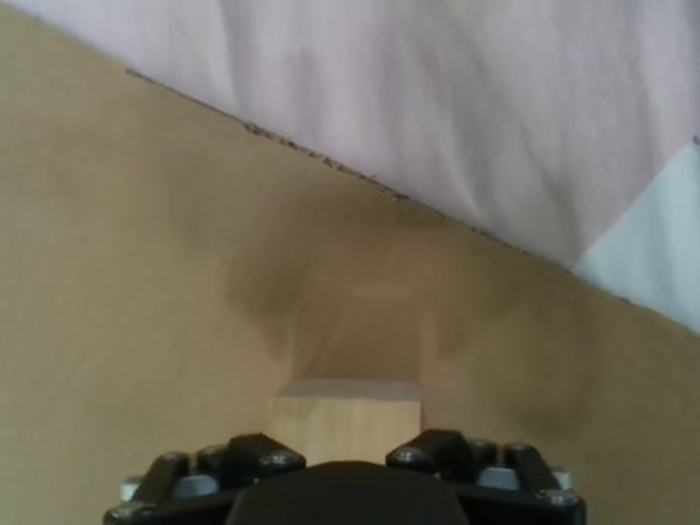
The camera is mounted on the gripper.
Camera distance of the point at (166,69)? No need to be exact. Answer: 13 in.
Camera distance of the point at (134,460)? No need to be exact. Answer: 13 in.
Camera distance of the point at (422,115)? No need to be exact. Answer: 13 in.
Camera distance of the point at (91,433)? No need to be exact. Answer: 13 in.
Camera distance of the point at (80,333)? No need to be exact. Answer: 13 in.
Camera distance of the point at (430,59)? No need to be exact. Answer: 13 in.
